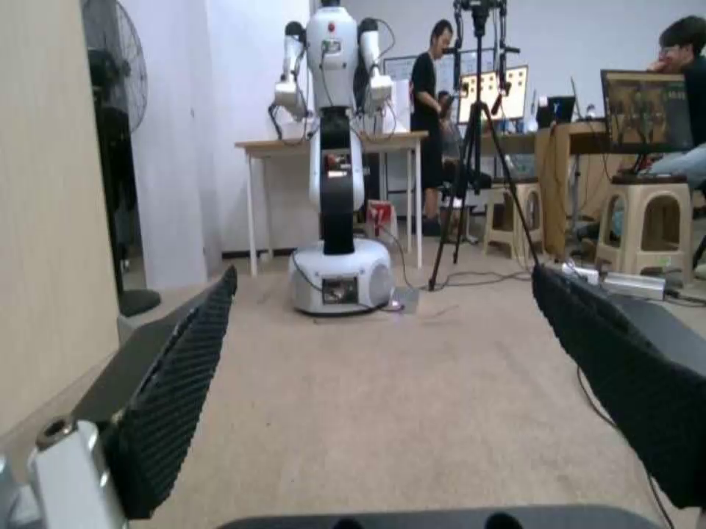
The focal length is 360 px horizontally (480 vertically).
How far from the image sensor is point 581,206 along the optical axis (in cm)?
294.3

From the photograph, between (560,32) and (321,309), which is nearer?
(321,309)

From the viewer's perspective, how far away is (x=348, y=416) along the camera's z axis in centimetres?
104.8

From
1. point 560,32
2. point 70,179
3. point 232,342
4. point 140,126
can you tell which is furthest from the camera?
point 560,32

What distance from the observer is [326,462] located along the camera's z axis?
34.87 inches

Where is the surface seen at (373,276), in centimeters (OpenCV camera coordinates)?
(9.9, 3.4, 179.4)

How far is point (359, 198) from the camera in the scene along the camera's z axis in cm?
173.2

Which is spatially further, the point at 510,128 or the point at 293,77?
the point at 510,128

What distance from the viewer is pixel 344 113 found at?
1.884 metres

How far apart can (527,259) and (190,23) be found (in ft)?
8.589

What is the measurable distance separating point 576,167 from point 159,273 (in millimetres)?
3084

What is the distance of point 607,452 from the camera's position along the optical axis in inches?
34.18

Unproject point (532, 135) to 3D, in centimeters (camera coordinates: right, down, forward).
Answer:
(148.3, -81.9, 296.8)

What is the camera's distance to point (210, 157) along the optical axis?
278.5 cm

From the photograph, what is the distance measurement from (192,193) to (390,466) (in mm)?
2004

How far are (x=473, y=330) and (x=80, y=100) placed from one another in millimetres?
1680

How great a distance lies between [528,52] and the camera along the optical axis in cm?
443.4

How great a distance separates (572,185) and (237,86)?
8.945 feet

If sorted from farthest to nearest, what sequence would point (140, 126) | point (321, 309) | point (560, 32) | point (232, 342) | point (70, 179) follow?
1. point (560, 32)
2. point (140, 126)
3. point (321, 309)
4. point (232, 342)
5. point (70, 179)

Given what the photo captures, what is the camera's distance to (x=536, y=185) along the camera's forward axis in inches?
106.04

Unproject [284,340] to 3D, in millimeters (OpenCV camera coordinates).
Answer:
(-293, 236, 1553)

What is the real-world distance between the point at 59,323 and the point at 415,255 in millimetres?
2282

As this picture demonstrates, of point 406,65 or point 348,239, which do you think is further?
point 406,65
